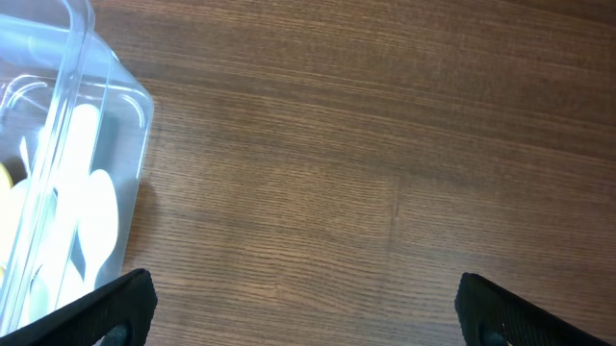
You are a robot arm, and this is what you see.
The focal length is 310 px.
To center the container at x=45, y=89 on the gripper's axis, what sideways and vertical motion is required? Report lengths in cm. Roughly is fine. 19 cm left, 3 cm up
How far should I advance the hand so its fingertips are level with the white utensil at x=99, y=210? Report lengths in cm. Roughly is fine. 10 cm
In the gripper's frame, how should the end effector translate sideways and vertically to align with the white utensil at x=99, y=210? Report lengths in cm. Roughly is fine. 13 cm left, 3 cm down
